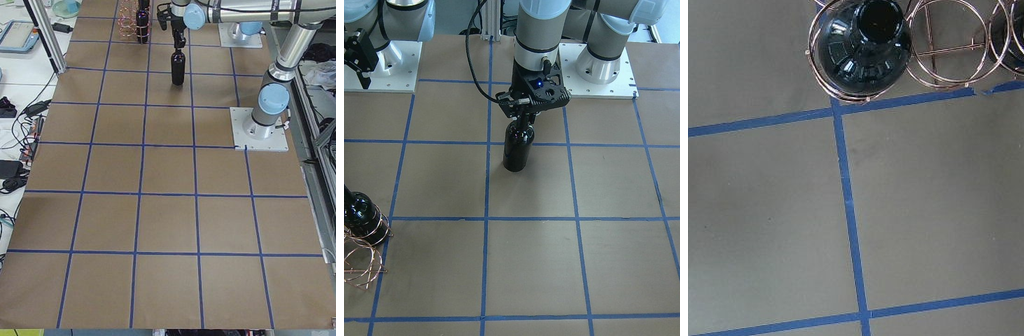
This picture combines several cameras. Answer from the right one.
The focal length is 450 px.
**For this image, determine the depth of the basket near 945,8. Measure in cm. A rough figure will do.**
50

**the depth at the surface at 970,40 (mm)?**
505

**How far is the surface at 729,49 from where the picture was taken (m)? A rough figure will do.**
0.50

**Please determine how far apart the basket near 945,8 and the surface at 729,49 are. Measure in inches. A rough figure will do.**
9

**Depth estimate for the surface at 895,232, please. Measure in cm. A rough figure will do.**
52

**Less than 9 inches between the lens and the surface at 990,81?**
no

